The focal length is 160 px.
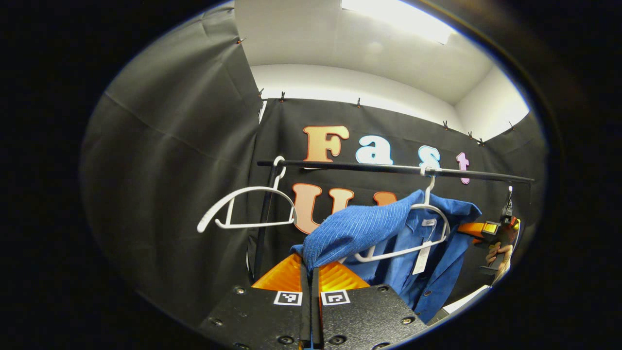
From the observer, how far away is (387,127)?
87.7cm

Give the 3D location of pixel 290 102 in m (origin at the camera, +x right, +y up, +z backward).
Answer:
(-0.145, 0.643, -1.051)

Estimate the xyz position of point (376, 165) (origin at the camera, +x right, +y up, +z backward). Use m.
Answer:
(0.136, 0.027, -0.295)

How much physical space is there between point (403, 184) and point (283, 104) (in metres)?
1.032

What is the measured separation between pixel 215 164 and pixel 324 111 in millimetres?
796

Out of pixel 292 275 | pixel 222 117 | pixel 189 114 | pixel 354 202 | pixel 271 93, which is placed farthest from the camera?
pixel 271 93

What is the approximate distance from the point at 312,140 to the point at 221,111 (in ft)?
1.838

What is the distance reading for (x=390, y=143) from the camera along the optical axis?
0.839 metres

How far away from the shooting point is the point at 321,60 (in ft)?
4.894

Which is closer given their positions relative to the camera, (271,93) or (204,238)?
(204,238)

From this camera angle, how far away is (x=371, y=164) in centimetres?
30.0

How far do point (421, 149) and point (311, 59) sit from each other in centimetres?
187.0

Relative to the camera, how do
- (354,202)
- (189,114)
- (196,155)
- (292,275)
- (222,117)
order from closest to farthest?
1. (292,275)
2. (189,114)
3. (196,155)
4. (222,117)
5. (354,202)

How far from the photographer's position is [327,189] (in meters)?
0.829

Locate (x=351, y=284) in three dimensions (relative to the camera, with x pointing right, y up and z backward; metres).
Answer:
(0.029, -0.085, -0.081)

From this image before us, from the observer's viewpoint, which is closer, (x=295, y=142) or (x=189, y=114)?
(x=189, y=114)

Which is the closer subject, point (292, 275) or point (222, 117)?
point (292, 275)

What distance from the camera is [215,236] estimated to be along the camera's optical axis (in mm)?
587

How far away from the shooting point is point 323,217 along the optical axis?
0.802m

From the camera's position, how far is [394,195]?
2.433 ft

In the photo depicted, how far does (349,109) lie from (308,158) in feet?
1.674

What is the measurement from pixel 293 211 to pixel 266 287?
0.431m

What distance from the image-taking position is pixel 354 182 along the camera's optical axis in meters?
0.812
